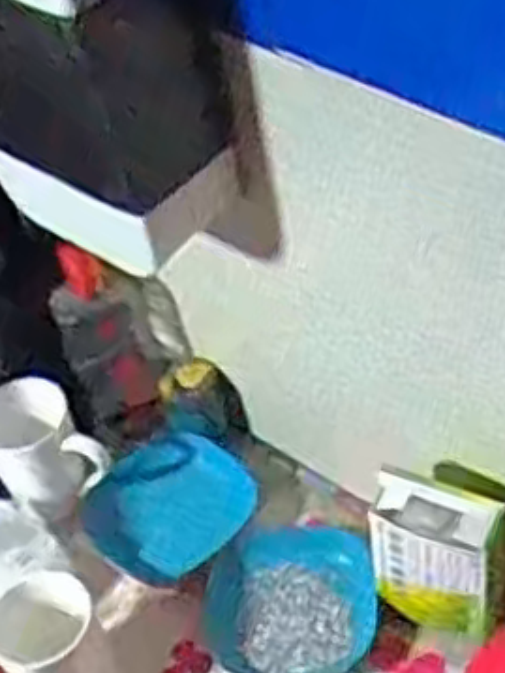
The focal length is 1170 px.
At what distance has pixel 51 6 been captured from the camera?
0.650 meters

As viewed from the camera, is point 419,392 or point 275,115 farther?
point 419,392

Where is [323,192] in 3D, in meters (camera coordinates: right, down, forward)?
(0.048, -0.095, 0.780)

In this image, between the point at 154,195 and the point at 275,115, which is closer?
the point at 275,115

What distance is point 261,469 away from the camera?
105.5cm

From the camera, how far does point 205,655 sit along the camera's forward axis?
944 millimetres

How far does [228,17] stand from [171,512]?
462 millimetres

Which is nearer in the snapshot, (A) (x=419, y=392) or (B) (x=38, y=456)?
(A) (x=419, y=392)

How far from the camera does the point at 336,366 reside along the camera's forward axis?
0.909 m

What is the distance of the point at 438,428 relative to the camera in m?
0.904

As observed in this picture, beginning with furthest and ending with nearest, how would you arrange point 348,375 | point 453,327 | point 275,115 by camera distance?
point 348,375, point 453,327, point 275,115

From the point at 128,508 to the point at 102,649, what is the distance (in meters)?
0.124

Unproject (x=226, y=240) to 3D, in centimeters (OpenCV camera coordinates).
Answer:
(-1.8, -6.9, 86.5)

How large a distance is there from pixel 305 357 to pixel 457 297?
0.169 metres

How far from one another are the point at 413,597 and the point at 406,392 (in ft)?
0.527

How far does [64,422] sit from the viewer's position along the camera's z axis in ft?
3.297

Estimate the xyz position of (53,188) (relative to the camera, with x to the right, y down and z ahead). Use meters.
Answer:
(-0.132, -0.099, 0.808)

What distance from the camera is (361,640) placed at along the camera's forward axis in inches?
36.78

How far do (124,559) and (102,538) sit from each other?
2.7 cm

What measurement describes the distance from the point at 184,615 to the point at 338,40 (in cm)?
51.3

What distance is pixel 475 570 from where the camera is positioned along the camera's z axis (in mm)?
841

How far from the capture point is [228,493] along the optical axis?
1.024 m

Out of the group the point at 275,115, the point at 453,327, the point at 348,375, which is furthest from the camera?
the point at 348,375
